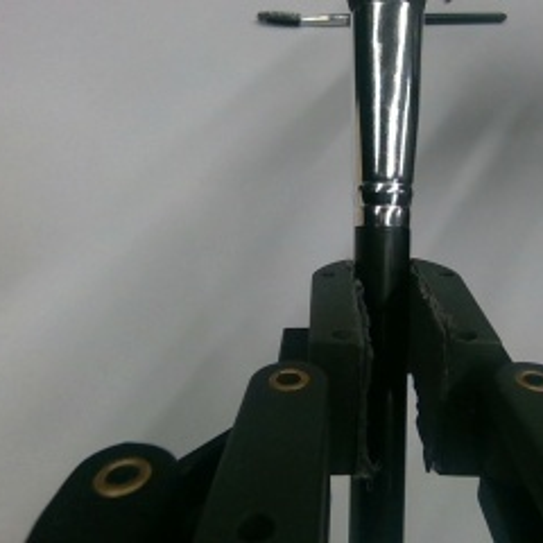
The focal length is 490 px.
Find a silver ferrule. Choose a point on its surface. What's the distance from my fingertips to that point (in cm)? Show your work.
Where the fingertips would meet: pixel (381, 304), depth ≈ 11.4 cm
Silver ferrule: pixel (394, 123), depth ≈ 8.7 cm
Forward = object depth - fingertip depth = 8.7 - 11.4 = -2.7 cm
Right of the fingertips ≈ 0.0 cm
Down from the fingertips ≈ -3.4 cm
Distance = √(forward² + right² + down²) = √((-2.7)² + 0.0² + (-3.4)²) = 4.3 cm
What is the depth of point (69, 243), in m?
0.21
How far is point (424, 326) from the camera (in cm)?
8.3
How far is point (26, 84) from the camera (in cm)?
25.5
